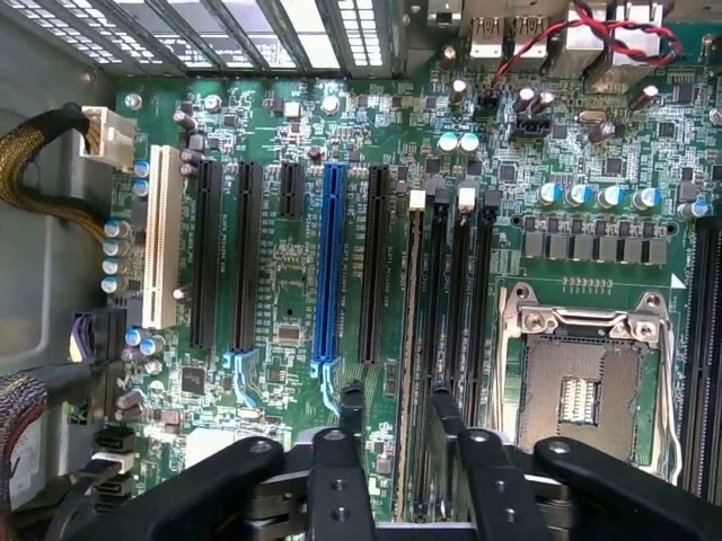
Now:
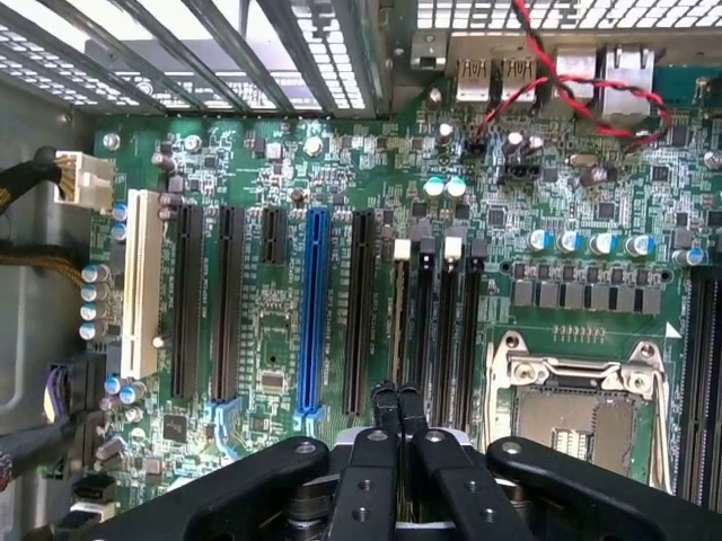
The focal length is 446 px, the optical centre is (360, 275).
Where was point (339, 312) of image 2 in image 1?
[354, 266]
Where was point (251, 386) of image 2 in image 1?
[267, 338]
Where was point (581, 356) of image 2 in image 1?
[589, 306]
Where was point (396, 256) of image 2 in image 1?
[411, 207]
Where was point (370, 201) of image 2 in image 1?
[385, 158]
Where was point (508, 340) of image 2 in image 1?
[518, 292]
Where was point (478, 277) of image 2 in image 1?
[490, 231]
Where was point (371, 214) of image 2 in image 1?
[387, 169]
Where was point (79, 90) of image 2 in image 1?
[105, 46]
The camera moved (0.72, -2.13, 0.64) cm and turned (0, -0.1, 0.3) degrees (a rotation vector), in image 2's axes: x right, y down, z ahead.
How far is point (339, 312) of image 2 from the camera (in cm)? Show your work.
Match in image 1: (354, 266)
Lens distortion: small
Without the rotation = (354, 266) rotated by (0, 0.1, -0.3) degrees = (355, 266)
Disparity in y = 266 − 312 = -46 px
Pixels from centre = 266 − 275 = -9 px
Depth = (focal length × move down − pixels from centre × move ahead) / disparity = (446 × (-2.13) − (-9) × 0.64) / (-46) = (-949.98 − (-5.76)) / (-46) = -944.22 / (-46) = 20.5 cm
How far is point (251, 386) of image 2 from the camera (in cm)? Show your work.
Match in image 1: (267, 338)
Lens distortion: small
Without the rotation = (267, 338) rotated by (0, 0.1, -0.3) degrees = (268, 338)
Disparity in y = 338 − 386 = -48 px
Pixels from centre = 338 − 275 = 63 px
Depth = (focal length × move down − pixels from centre × move ahead) / disparity = (446 × (-2.13) − 63 × 0.64) / (-48) = (-949.98 − 40.32) / (-48) = -990.3 / (-48) = 20.6 cm
